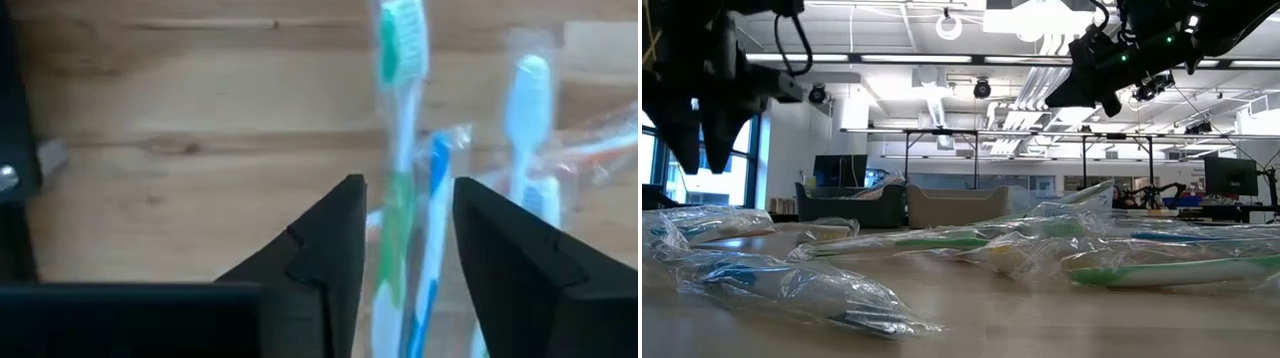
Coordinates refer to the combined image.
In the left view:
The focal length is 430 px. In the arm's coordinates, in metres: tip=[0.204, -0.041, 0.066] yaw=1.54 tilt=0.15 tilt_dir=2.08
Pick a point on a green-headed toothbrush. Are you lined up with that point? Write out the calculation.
Green-headed toothbrush: pixel (401, 54)
Where the gripper would land: (370, 127)
Gap right in the image ≈ 0.008 m
Gap up in the image ≈ 0.030 m
Image right, in the arm's axes = (cos(yaw), sin(yaw)) = (cos(1.54), sin(1.54)) = (0.031, 1.000)
Image up, in the arm's axes = (-sin(yaw), cos(yaw)) = (-1.000, 0.031)
Move = gap right × image right + gap up × image up = 0.008 × (0.031, 1.000) + 0.030 × (-1.000, 0.031) = (-0.030, 0.009) m
Goal = tip + move = (0.204, -0.041) + (-0.030, 0.009) = (0.174, -0.032) m
Length of the move = √((-0.030)² + 0.009²) = 0.031 m
Lined up (within 0.02 m)? 0.031 ≥ 0.02, so no
